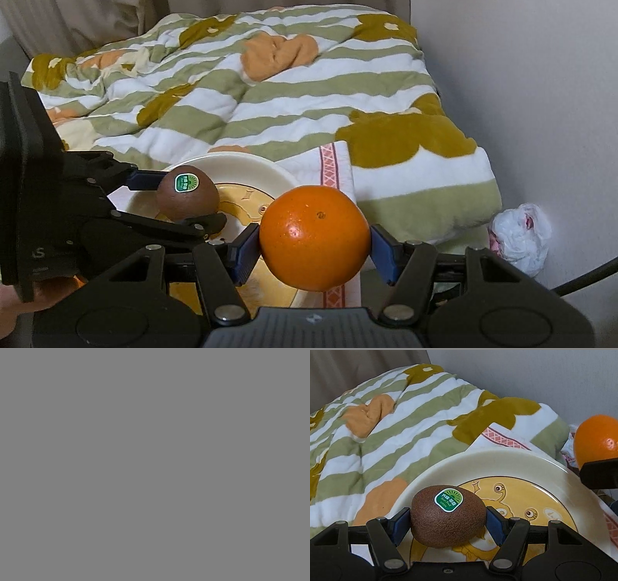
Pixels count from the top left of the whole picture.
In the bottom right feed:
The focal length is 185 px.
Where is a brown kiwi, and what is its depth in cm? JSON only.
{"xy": [448, 516], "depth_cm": 12.5}
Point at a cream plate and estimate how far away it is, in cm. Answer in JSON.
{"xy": [498, 460], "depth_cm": 18.4}
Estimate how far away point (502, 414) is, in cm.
38.7
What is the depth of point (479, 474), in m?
0.190
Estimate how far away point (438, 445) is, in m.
0.422
